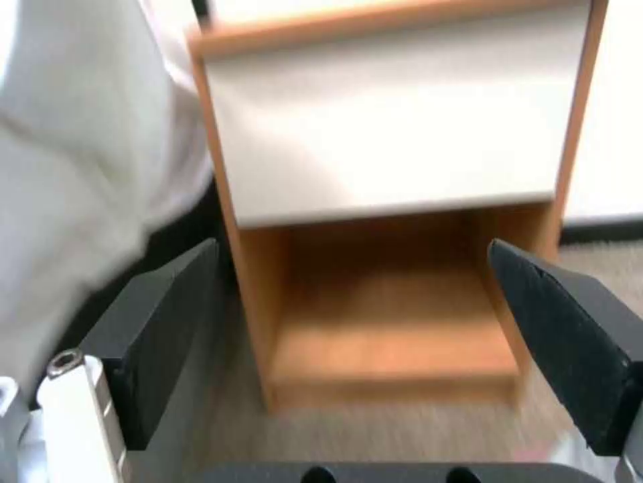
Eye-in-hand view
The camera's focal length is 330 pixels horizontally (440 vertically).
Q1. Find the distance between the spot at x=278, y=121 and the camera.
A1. 13.2 in

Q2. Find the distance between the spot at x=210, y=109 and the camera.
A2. 13.2 in

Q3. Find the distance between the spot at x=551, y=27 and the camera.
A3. 11.3 in

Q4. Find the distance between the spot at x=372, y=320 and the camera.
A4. 19.5 in

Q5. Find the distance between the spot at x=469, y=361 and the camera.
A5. 17.6 in

